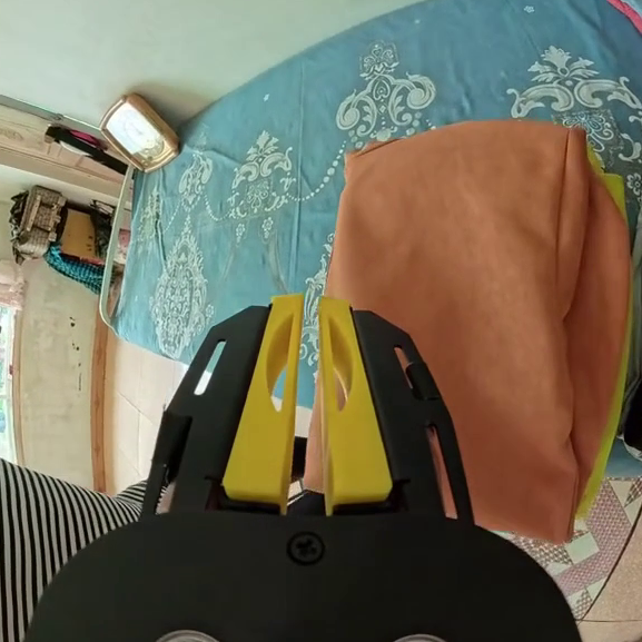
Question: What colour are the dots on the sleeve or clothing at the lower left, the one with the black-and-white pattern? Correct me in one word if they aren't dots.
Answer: Stripes

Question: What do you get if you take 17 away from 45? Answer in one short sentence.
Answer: Taking 17 away from 45 leaves 28.

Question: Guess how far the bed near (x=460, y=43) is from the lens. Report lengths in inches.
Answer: Its depth is about 18.2 in.

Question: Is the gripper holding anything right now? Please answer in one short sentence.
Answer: No, its yellow fingers are nearly closed with nothing between them.

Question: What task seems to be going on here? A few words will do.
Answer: Folding or stacking clothes

